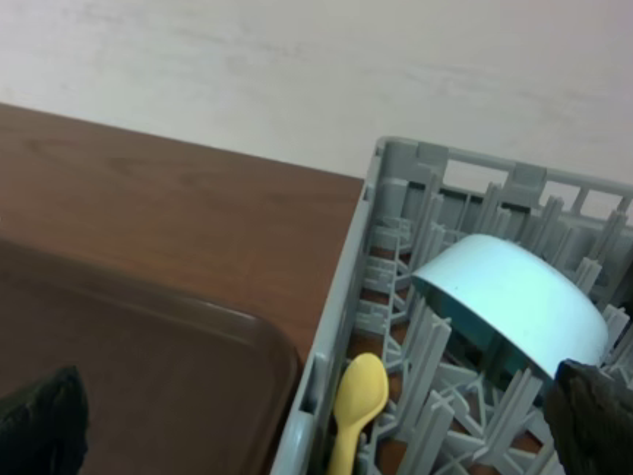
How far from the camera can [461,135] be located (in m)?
0.553

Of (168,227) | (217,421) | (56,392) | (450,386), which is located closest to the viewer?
(56,392)

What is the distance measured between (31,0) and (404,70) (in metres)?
0.474

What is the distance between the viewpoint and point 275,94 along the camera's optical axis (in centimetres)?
57.7

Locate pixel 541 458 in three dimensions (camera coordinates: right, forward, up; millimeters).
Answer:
(119, 253, -117)

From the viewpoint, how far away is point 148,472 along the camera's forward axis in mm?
250

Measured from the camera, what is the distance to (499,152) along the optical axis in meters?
0.554

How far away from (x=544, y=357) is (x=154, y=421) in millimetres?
216

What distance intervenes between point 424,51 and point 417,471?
0.436 metres

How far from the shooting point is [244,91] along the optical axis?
583 mm

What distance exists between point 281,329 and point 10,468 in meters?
0.287

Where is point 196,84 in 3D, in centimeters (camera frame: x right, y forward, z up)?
(-15.1, 59.0, 19.3)

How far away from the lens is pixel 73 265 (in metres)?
0.379

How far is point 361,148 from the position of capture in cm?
58.6

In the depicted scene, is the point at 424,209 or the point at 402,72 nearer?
the point at 424,209

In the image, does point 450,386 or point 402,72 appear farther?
point 402,72

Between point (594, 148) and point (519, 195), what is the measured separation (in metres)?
0.159

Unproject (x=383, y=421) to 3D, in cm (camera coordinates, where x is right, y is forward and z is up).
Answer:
(4.1, 28.9, -11.2)

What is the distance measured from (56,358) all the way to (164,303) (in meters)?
0.083

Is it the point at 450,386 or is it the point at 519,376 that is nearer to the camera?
the point at 519,376

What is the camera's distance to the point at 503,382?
0.323 m

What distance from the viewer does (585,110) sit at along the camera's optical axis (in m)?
0.515

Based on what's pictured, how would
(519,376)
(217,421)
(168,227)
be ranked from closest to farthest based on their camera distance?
(519,376) < (217,421) < (168,227)
